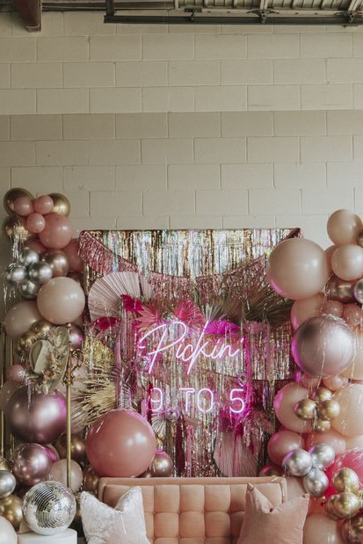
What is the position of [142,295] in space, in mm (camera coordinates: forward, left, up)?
(5856, 266, -163)

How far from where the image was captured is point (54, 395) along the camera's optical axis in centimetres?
543

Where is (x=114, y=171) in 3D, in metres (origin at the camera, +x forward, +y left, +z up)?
(6.24, 0.49, 0.73)

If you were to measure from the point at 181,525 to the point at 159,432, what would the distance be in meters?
0.95

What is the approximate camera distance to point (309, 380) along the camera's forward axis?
531 cm

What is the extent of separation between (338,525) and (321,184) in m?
2.52

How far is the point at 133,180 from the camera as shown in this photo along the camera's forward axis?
20.5 ft

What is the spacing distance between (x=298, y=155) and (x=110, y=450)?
260 centimetres

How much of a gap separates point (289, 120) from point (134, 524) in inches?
124

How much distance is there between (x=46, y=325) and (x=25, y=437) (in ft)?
2.39

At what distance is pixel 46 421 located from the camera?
17.4ft

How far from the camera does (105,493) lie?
493 cm

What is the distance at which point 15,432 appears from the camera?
5.35m

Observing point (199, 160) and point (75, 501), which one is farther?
point (199, 160)

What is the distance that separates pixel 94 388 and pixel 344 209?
2061 millimetres

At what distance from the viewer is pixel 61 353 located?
533 cm

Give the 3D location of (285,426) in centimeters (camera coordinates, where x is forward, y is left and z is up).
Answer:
(539, -65, -97)

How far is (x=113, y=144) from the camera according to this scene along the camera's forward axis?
246 inches

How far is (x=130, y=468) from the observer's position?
5121mm

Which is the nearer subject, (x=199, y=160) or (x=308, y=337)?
(x=308, y=337)

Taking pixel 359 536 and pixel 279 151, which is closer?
pixel 359 536
